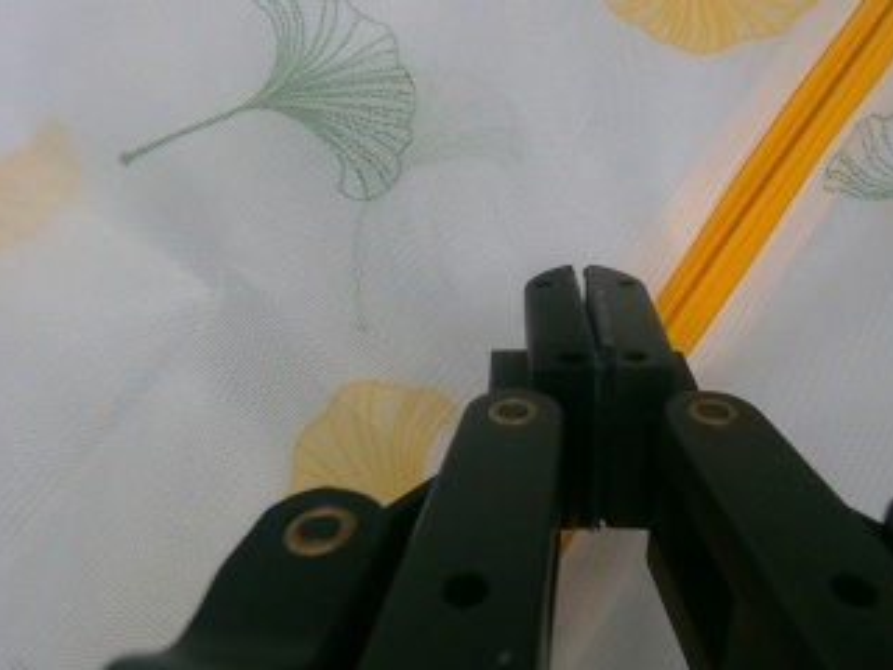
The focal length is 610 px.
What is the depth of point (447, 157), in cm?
12.5
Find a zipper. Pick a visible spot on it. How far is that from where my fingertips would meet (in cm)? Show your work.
Where the fingertips would meet: at (565, 309), depth ≈ 10.8 cm
Zipper: at (858, 60), depth ≈ 13.4 cm
Ahead = object depth − fingertip depth = 13.4 − 10.8 = 2.6 cm
Right of the fingertips ≈ 6.6 cm
Down from the fingertips ≈ -5.7 cm
Distance = √(ahead² + right² + down²) = √(2.6² + 6.6² + (-5.7)²) = 9.1 cm
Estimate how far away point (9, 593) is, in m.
0.099
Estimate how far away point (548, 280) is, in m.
0.099
